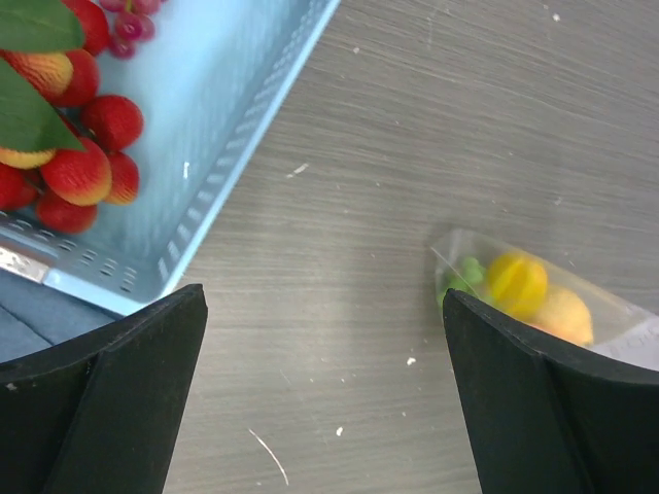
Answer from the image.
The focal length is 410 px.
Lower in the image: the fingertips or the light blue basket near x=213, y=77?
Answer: the fingertips
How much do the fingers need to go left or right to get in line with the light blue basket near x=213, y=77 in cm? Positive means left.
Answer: 9.1
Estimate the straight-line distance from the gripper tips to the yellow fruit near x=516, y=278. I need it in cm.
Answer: 32.6
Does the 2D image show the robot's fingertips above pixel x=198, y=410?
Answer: yes
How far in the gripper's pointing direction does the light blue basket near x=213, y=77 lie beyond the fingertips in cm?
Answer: 22.6
